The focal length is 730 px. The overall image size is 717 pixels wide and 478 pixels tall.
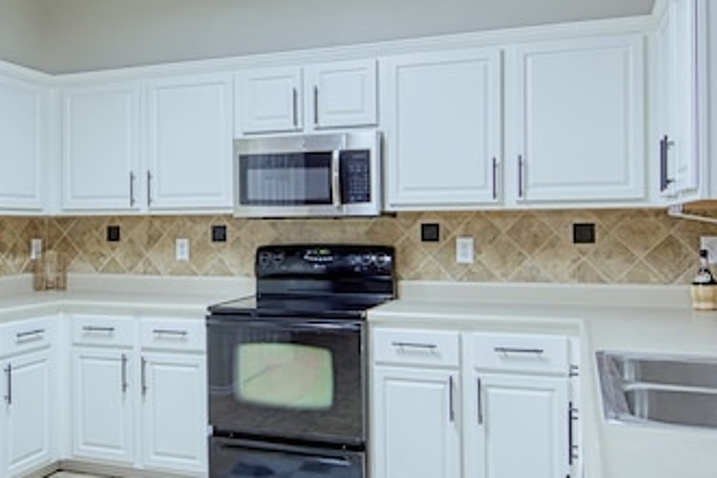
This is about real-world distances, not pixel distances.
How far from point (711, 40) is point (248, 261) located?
2442 millimetres

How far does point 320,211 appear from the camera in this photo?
3.35m

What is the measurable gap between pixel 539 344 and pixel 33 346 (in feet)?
7.44

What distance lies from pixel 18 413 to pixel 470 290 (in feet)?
7.16

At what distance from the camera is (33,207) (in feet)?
12.1

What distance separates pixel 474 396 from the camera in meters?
3.00

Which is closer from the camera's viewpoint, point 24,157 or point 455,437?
point 455,437

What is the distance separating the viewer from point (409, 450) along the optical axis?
3.08 m

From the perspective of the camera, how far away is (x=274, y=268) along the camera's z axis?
3.70 meters

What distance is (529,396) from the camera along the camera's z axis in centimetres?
294

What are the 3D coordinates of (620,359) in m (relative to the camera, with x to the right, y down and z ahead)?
(0.70, 0.32, 2.07)

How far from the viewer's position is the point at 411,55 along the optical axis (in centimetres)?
329

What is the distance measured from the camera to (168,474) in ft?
11.3

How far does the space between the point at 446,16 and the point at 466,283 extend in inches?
51.3

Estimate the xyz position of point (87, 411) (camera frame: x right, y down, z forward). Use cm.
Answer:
(-134, 85, 351)

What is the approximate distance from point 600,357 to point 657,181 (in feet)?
3.88

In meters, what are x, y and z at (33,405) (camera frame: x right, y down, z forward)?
(-1.54, 0.79, 3.35)

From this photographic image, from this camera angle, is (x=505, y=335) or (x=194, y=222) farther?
(x=194, y=222)

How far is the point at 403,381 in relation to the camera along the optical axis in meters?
3.08

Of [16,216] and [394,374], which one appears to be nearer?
[394,374]

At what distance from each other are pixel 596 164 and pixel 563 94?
32 cm
